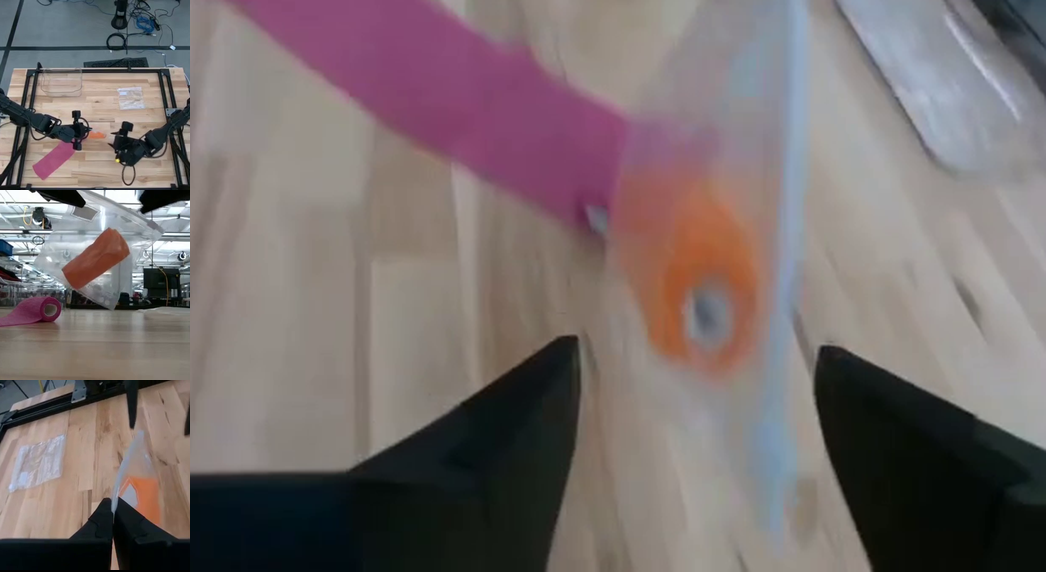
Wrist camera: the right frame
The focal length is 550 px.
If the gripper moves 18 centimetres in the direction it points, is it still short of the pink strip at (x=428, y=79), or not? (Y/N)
Y

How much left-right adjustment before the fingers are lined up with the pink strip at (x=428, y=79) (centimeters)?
15.3 centimetres left

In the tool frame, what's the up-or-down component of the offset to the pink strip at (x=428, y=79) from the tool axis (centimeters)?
4.6 centimetres up

